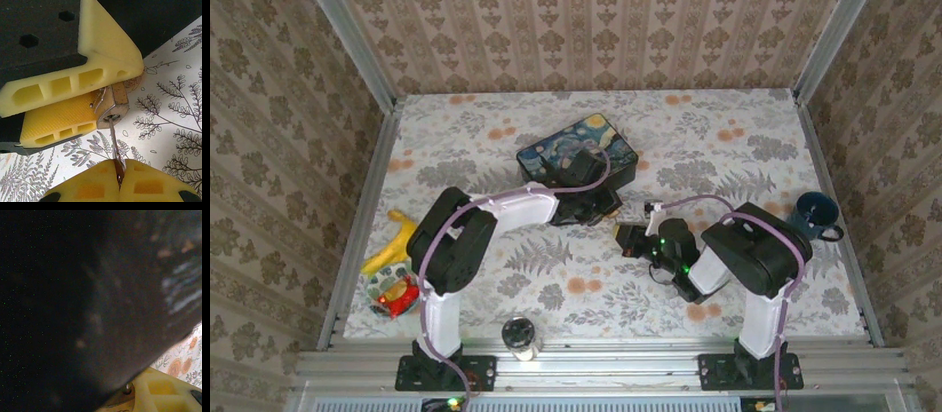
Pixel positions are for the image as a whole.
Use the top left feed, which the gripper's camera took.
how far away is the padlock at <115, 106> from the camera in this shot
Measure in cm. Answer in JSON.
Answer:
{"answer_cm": 11}
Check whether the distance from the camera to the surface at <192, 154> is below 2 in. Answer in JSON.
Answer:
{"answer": false}
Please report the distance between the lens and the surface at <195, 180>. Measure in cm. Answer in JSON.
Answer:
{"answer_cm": 9}
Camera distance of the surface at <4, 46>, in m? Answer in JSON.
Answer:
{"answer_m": 0.07}
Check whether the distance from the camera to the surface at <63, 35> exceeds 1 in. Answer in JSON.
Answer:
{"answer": true}
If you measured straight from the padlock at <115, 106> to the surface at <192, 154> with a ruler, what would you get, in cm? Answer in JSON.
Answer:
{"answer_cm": 5}
